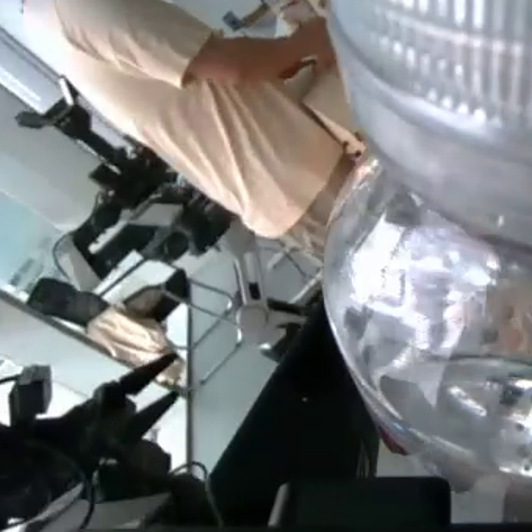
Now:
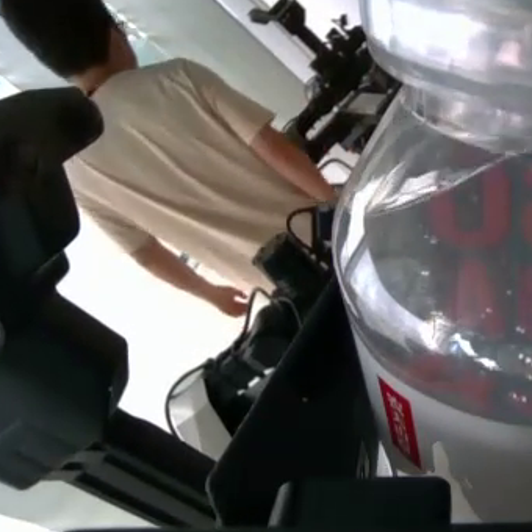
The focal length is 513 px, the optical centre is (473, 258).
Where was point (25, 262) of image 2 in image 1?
out of view
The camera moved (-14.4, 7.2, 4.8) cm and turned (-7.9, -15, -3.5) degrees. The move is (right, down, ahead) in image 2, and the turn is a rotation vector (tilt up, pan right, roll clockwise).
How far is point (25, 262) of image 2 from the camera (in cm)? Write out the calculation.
In image 1: out of view, so can't triangulate
Estimated depth ≈ 23.2 cm
